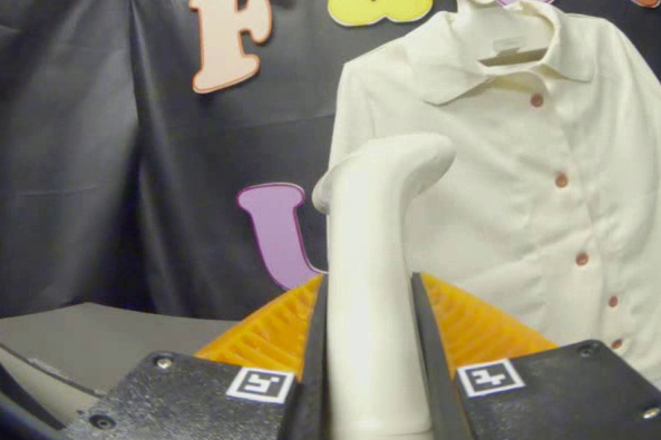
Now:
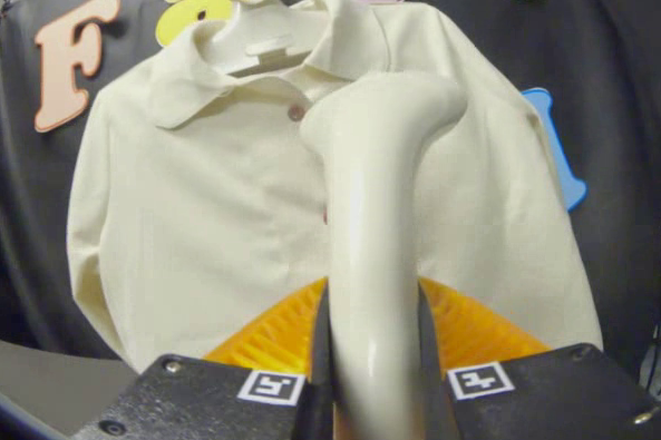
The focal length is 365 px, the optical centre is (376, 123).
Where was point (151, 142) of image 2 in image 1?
[419, 114]
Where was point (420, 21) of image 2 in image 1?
[605, 34]
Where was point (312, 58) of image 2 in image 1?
[547, 59]
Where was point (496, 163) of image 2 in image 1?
[657, 151]
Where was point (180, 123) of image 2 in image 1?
[446, 100]
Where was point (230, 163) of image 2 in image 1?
[490, 135]
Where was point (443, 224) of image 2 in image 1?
[625, 191]
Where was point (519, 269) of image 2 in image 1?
out of view
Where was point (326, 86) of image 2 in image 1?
[554, 82]
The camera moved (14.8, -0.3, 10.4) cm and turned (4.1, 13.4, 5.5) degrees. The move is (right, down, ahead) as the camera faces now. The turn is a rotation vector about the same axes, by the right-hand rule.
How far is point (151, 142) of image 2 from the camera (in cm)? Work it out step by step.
In image 1: (419, 114)
Lens distortion: too large to triangulate
Depth by eye ≈ 26.8 cm
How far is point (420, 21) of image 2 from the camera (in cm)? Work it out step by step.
In image 1: (605, 34)
Lens distortion: too large to triangulate
Depth by eye ≈ 38.8 cm
